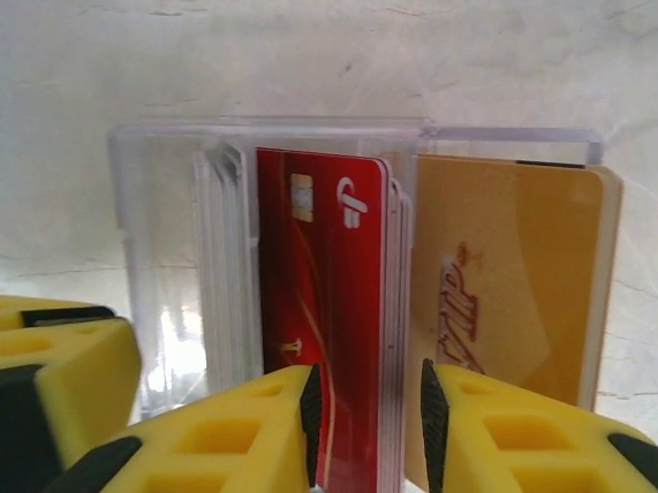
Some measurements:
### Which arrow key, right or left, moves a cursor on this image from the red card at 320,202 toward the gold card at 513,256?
right

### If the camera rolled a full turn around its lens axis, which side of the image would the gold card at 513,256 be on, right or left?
right

